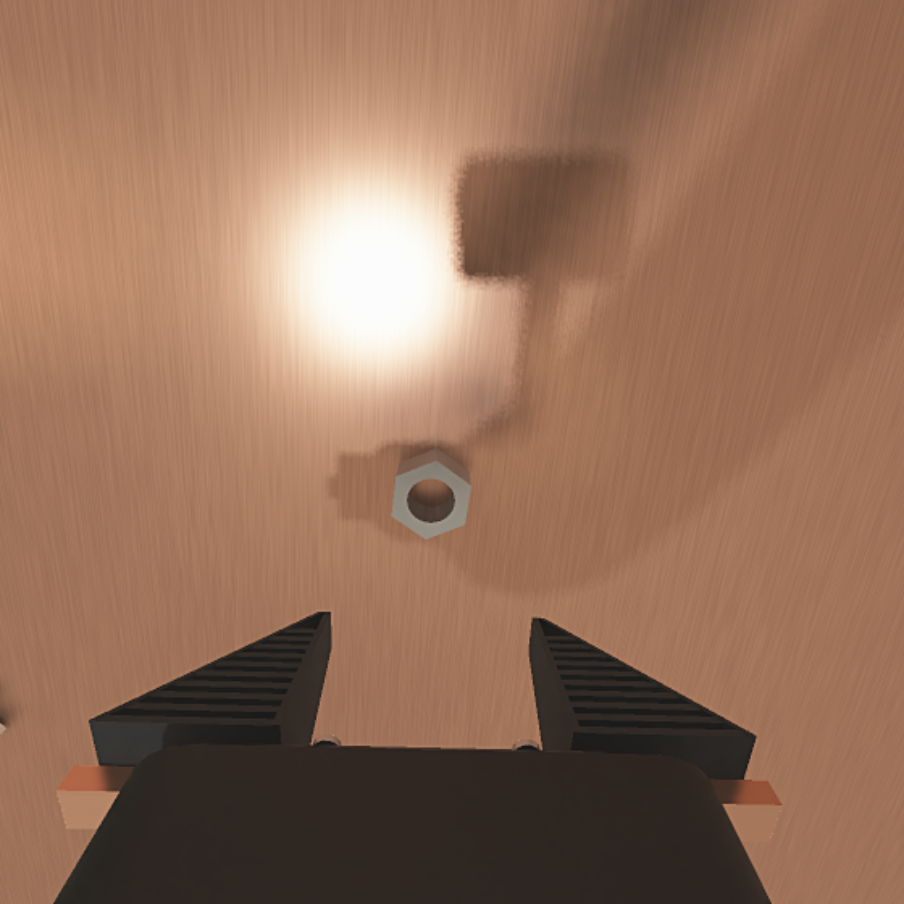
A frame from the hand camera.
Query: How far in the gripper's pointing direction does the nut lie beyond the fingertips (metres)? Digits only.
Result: 0.102
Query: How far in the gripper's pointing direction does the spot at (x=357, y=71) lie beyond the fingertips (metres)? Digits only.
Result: 0.116
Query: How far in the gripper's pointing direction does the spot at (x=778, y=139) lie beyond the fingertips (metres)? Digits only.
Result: 0.116
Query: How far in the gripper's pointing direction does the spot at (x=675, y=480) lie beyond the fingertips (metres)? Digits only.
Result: 0.112
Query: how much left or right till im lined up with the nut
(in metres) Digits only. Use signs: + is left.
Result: 0.005
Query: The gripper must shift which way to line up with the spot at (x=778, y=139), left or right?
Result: right
